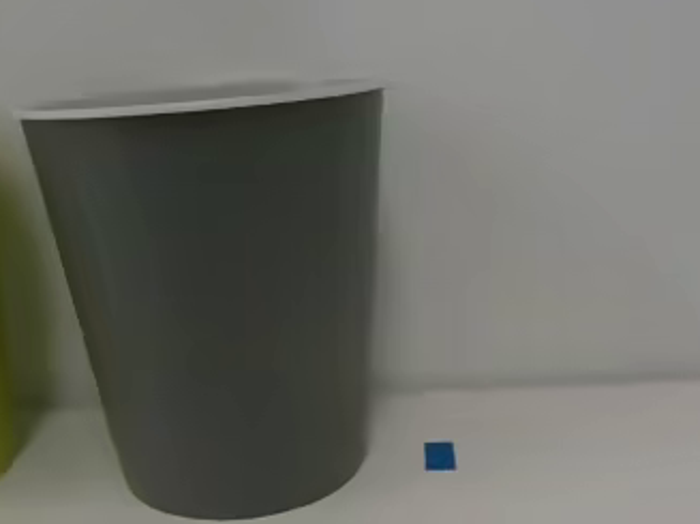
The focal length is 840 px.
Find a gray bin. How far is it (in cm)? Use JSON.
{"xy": [223, 287], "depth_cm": 41.9}
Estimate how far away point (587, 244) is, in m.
0.594
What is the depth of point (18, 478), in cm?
55.1
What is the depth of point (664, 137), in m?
0.560
